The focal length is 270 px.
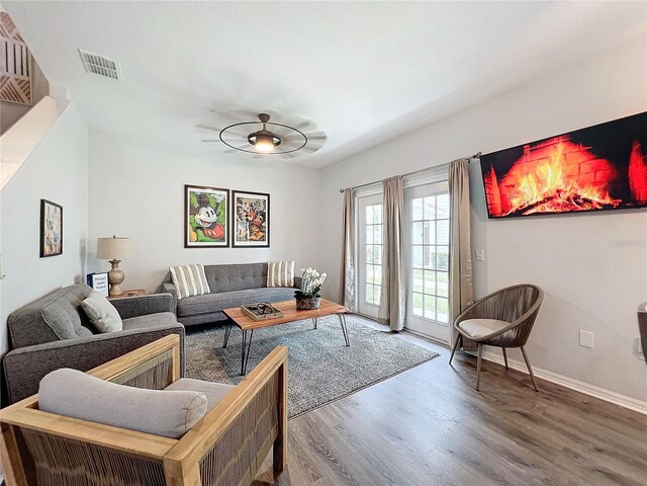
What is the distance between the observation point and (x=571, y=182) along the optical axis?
2199 mm

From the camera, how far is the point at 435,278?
3377 millimetres

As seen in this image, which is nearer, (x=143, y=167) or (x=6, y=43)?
(x=6, y=43)

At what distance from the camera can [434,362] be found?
271 cm

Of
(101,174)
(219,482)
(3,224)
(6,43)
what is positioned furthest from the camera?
(101,174)

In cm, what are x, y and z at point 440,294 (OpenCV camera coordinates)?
(144, 63, 332)

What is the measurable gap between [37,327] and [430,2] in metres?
3.02

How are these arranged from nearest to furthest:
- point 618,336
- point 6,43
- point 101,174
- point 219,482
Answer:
1. point 219,482
2. point 618,336
3. point 6,43
4. point 101,174

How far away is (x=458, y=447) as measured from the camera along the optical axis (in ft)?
5.29

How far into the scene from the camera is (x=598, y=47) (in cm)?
205

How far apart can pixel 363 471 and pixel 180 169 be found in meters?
4.34

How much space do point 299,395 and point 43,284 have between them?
6.97 feet

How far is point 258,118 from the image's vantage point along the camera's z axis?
3.14 metres

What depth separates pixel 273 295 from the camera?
4.05 meters

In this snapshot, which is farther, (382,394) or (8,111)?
(8,111)

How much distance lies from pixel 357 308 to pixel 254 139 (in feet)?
10.1

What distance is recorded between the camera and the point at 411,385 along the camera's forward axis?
2.30 metres

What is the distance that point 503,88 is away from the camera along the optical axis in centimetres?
259

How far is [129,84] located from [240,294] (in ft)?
8.81

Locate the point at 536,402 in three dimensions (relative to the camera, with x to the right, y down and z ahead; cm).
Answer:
(160, 120, 204)

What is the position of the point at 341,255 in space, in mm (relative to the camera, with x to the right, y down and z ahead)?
(315, 225, 4805)

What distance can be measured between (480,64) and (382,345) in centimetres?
286

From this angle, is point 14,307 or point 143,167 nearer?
point 14,307
